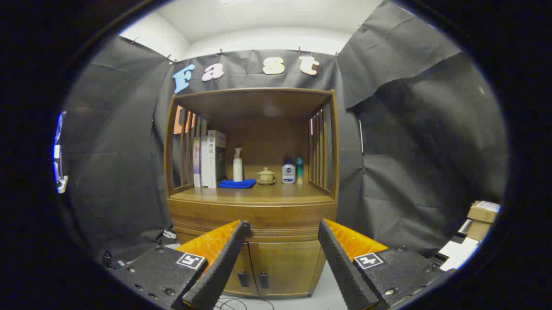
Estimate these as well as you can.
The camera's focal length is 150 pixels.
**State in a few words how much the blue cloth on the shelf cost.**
Can't tell from the photo.

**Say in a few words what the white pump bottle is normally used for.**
Dispensing liquid, such as soap or lotion.

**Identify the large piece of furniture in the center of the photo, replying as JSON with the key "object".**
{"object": "wooden cabinet"}

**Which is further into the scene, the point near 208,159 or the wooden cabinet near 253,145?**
The wooden cabinet

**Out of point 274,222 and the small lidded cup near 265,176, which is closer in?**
Point 274,222

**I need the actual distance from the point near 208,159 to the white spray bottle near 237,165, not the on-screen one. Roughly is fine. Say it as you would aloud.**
Sixteen centimetres

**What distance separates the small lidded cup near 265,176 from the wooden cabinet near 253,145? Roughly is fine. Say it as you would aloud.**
Twenty centimetres

